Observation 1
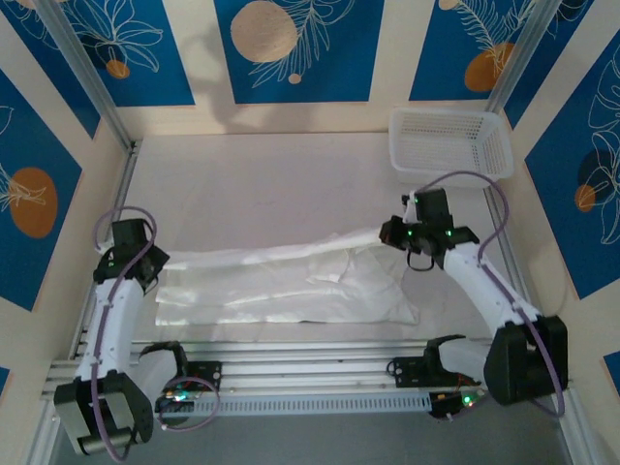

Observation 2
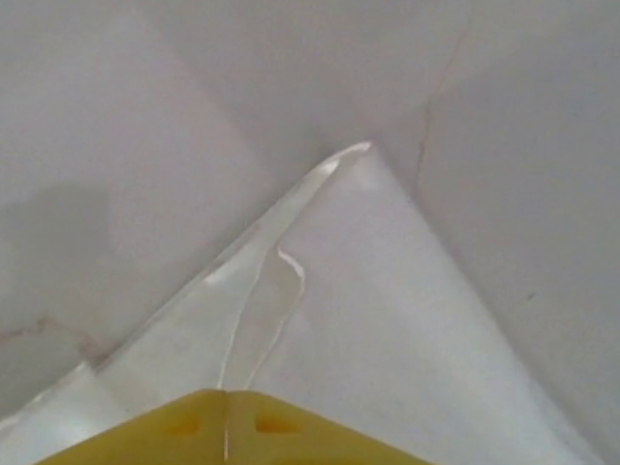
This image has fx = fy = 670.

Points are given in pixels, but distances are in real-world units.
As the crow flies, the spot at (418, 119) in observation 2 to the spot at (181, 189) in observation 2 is 85 millimeters.
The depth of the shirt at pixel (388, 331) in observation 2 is 225 millimeters.
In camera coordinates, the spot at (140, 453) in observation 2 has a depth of 73 millimeters.
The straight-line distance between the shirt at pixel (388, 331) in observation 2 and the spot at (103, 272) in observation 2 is 94 millimeters.
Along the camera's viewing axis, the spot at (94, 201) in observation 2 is 191 millimeters out.
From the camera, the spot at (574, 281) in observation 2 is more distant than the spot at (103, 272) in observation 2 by 59 millimeters.
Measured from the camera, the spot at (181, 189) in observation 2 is 200 millimeters away.
